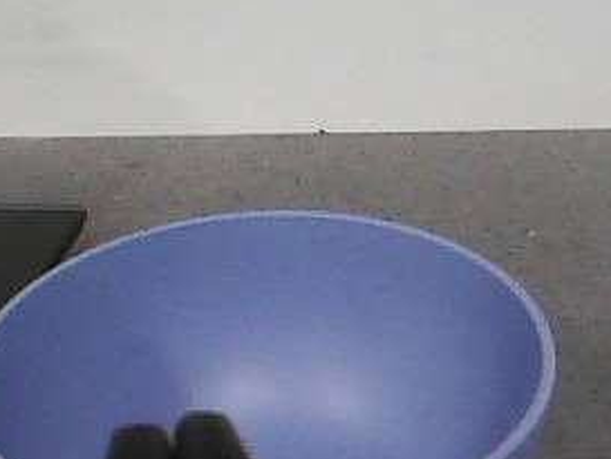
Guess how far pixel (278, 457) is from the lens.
Approx. 338 millimeters.
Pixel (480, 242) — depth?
Approx. 478 millimeters.
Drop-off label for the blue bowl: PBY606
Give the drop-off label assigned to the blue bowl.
The drop-off label for the blue bowl is PBY606.
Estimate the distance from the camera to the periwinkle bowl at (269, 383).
Approx. 347 millimeters.
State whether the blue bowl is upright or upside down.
Upright
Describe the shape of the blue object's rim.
Round, seen as an oval
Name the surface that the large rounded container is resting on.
A grey speckled countertop
